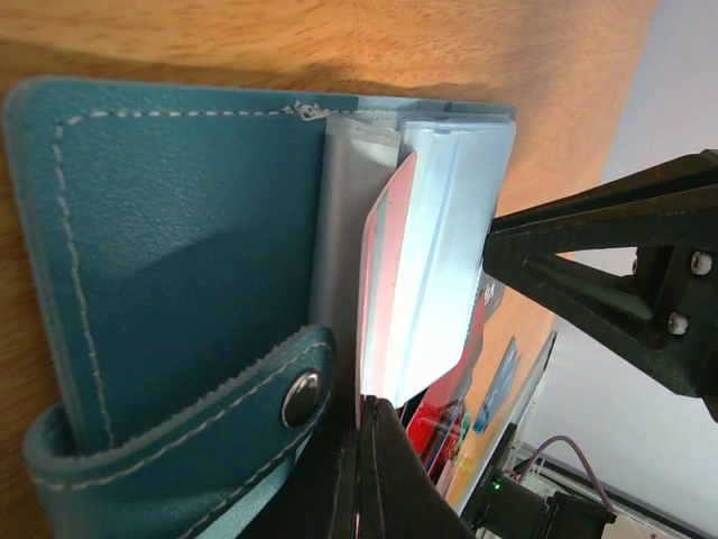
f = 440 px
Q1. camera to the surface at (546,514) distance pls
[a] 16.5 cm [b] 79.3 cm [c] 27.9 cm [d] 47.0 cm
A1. d

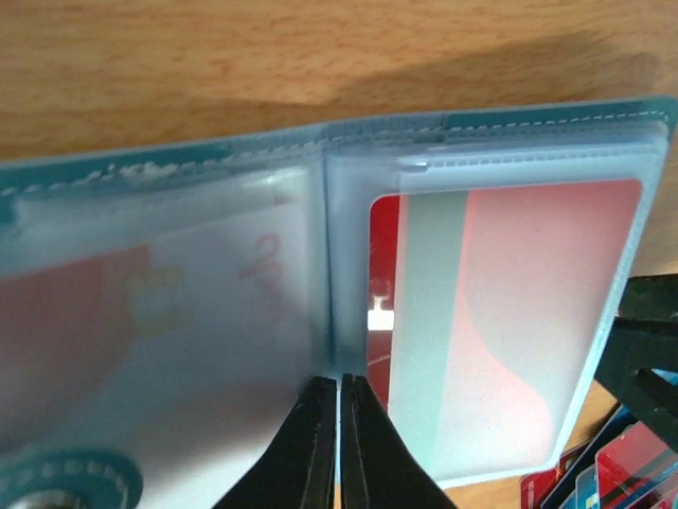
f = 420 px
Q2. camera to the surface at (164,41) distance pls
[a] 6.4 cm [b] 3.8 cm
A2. a

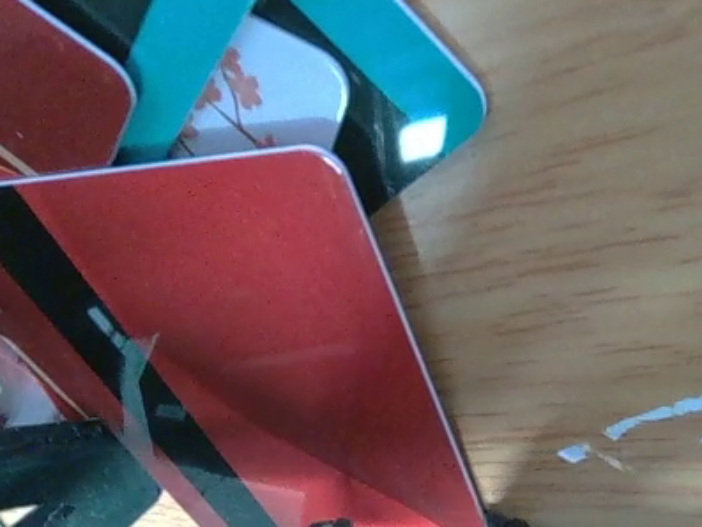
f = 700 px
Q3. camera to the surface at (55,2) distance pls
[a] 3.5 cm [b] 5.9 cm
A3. b

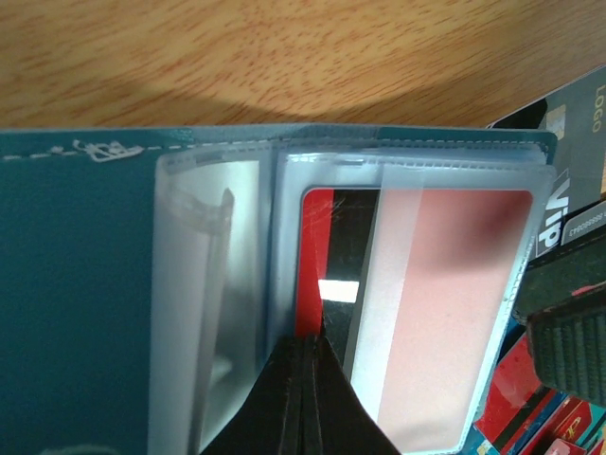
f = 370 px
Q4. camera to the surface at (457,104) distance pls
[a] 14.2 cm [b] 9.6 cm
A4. b

